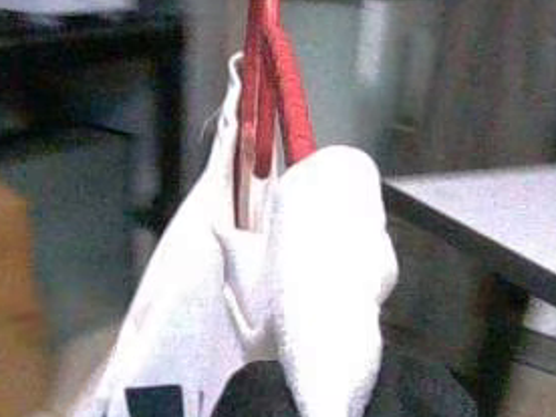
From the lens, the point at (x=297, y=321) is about 8.3 cm away.
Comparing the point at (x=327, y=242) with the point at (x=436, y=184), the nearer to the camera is the point at (x=327, y=242).
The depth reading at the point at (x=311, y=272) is 8.7 cm.
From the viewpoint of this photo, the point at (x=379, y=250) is 9.3 cm away.
